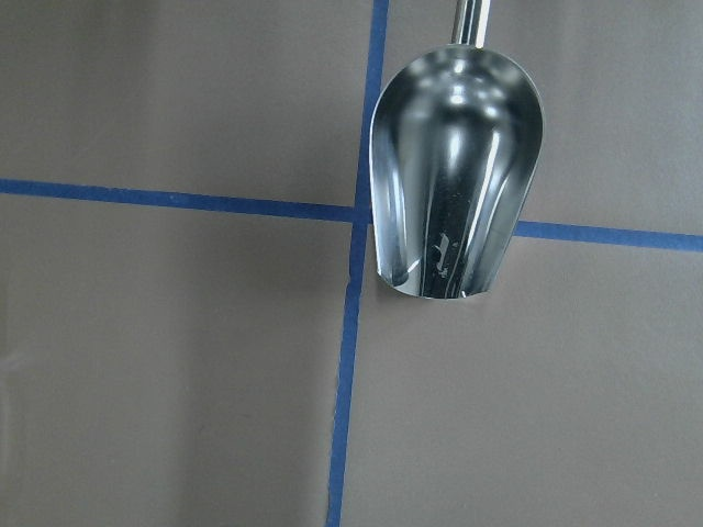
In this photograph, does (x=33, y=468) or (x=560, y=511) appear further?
(x=33, y=468)

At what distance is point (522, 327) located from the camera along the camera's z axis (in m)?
0.325

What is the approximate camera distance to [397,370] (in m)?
0.331

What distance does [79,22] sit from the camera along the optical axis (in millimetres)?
342

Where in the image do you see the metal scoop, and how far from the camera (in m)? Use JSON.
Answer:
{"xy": [456, 164], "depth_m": 0.293}

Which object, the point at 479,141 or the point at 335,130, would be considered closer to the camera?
the point at 479,141

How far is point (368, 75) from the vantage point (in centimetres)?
33.0

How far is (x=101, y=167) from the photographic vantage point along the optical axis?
342 mm

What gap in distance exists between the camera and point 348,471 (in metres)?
0.334

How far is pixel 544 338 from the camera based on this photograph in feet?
1.065

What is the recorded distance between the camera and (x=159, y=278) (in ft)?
1.116

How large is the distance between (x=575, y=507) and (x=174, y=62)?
39.1cm

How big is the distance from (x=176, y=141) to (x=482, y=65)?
0.656ft

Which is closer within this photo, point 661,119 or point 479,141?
point 479,141

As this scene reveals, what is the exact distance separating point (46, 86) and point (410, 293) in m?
0.282

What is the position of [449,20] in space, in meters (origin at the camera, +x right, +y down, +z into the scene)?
(0.062, -0.156, 0.327)

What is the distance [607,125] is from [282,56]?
213 millimetres

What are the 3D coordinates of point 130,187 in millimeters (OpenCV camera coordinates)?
(-149, -50, 341)
